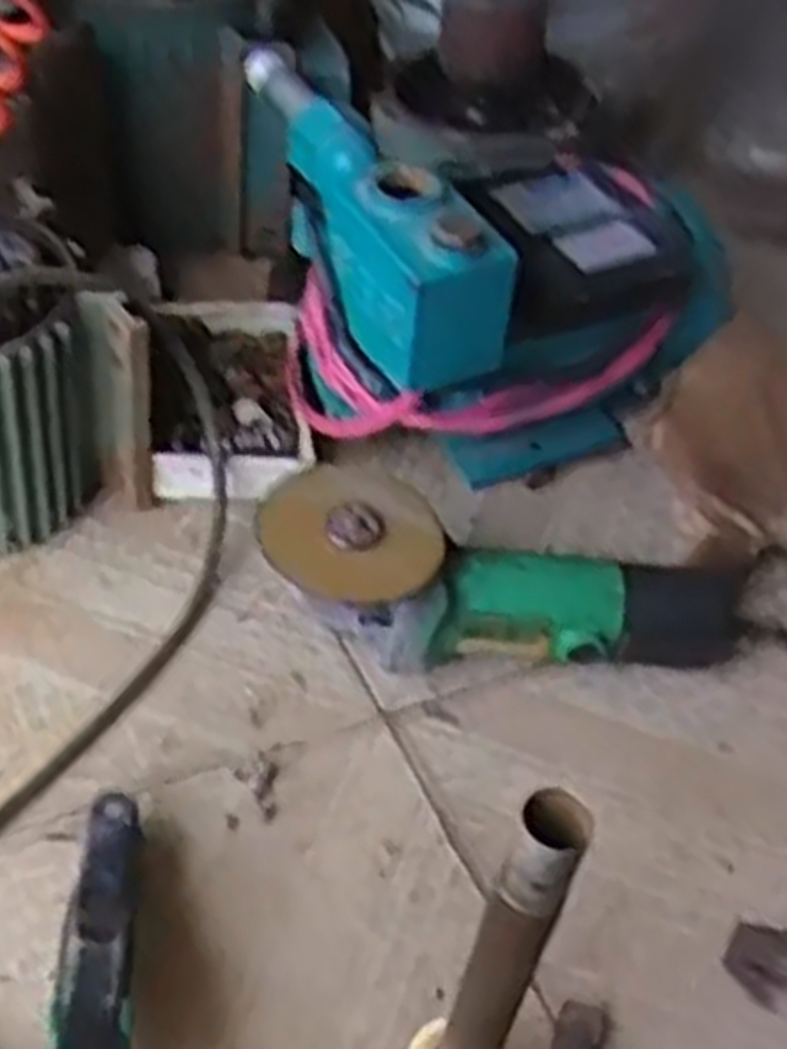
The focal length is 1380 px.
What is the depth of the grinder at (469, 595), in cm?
78.4
